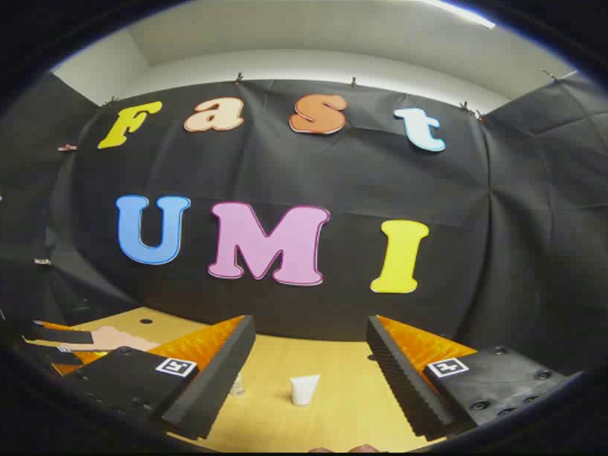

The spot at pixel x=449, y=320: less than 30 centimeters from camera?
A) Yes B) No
B)

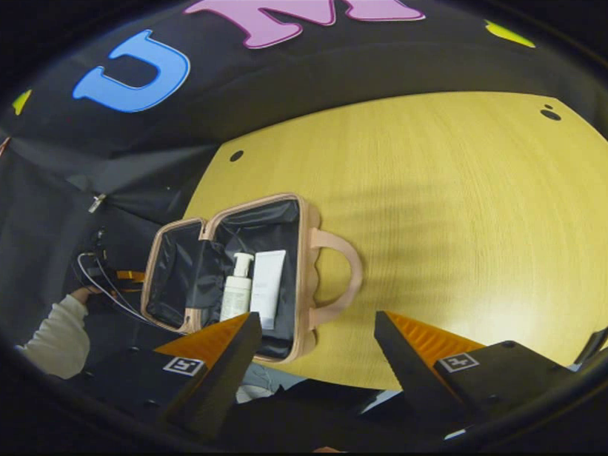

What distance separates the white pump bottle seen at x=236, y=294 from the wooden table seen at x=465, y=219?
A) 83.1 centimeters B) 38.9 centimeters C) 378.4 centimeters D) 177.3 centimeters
B)

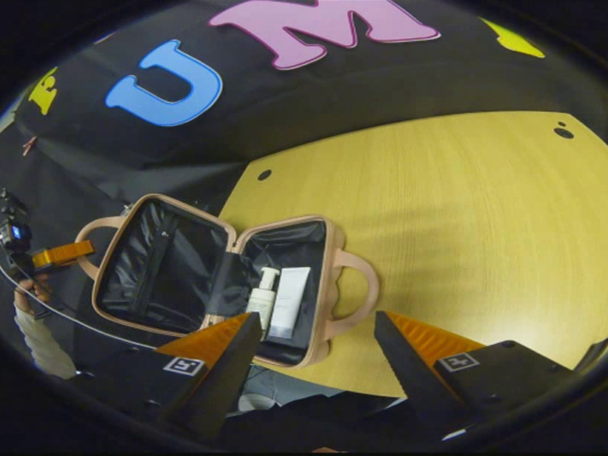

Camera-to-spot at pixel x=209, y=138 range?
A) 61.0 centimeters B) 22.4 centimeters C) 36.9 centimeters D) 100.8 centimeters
A)

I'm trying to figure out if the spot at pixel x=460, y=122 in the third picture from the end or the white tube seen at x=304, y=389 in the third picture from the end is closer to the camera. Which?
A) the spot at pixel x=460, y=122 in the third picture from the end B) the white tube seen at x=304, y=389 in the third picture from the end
B)

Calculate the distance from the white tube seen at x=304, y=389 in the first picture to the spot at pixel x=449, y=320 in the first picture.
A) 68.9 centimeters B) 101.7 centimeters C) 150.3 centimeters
A)

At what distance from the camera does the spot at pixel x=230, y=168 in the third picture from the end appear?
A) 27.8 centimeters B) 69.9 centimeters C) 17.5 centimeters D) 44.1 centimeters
B)

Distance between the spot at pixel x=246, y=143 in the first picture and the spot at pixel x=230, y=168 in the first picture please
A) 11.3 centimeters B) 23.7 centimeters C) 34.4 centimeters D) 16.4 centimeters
A)

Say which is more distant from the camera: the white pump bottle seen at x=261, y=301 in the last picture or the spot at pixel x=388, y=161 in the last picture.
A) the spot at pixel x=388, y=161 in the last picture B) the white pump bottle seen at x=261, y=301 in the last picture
A)

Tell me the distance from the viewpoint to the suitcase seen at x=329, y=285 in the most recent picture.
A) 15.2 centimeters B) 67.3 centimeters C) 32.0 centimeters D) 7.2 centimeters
C)

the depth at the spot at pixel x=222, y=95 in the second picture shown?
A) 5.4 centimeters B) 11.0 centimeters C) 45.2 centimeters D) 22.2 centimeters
C)

